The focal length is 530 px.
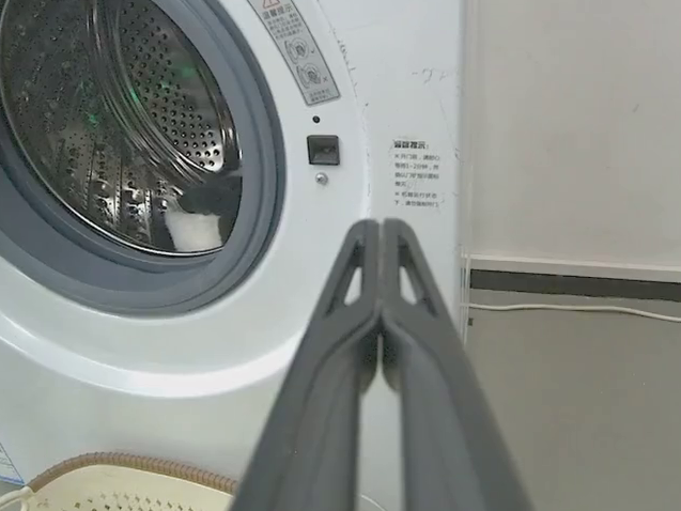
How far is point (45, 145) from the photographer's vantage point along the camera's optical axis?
0.560 metres

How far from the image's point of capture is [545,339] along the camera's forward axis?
34.09 inches

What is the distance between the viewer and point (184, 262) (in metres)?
0.543

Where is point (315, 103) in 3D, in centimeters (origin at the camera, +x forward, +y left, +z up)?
(34.9, 1.7, 10.4)

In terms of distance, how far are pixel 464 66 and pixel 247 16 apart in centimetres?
14.6

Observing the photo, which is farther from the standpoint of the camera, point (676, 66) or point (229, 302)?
point (676, 66)

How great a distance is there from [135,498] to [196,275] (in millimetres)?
286

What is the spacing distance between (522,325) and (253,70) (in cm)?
70.7

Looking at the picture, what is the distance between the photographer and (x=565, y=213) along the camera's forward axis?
0.877 metres

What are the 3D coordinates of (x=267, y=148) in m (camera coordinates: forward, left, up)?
(0.375, 0.052, 0.078)

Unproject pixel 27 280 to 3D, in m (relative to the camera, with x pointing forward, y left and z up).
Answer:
(0.523, 0.303, -0.023)

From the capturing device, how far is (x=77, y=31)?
0.536 meters

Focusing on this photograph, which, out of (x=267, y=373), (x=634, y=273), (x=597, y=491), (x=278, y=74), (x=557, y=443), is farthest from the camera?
(x=634, y=273)

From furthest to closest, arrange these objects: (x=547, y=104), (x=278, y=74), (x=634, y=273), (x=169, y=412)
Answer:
1. (x=634, y=273)
2. (x=547, y=104)
3. (x=169, y=412)
4. (x=278, y=74)

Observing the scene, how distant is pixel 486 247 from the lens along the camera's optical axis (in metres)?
0.954

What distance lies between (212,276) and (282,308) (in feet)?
0.215

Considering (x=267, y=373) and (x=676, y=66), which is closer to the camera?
(x=267, y=373)

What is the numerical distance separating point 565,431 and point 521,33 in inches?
22.77

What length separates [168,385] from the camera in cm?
52.3

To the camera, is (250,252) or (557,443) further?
(557,443)

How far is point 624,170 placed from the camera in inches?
31.95

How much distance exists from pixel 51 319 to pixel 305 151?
0.339 m

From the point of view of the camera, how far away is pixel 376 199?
1.156 feet
